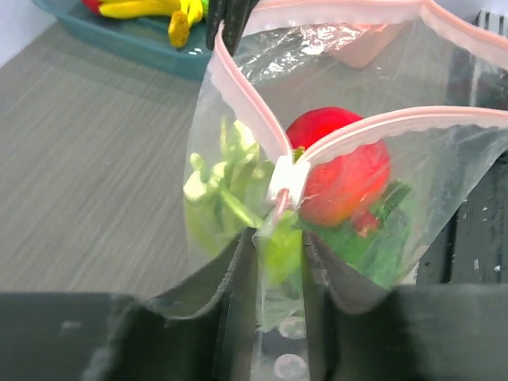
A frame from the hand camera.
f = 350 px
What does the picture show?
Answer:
A gripper is at an open, clear zip bag with a pink zipper that holds red and green items, with a teal tray of yellow items behind it.
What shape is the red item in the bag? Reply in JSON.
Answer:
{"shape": "rounded"}
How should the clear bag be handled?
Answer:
Grip it gently by its zipper edge so the thin plastic doesn't tear and the contents don't spill.
